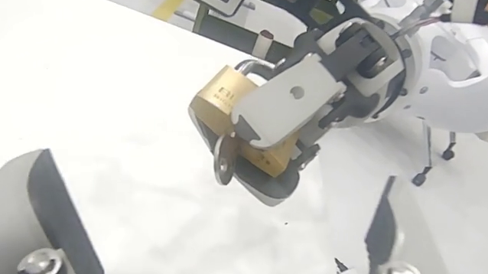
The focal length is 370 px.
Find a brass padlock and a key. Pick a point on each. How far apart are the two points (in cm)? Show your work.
Brass padlock: at (222, 97), depth ≈ 14.3 cm
Key: at (225, 161), depth ≈ 14.4 cm
Gap across the image ≈ 2.5 cm
Depth gap = 14.4 − 14.3 = 0.1 cm
Total distance = √(gap across the image² + depth gap²) = √(2.5² + 0.1²) = 2.5 cm
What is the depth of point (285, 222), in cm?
38.9
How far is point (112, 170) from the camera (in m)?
0.354
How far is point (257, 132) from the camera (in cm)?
13.3
